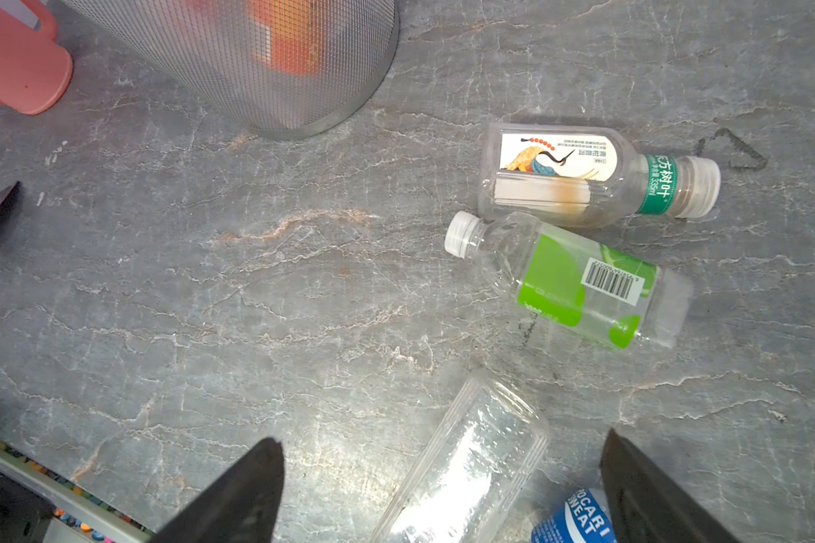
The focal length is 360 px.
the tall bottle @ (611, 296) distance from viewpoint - 22.0 cm
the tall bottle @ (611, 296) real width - 5.4 cm
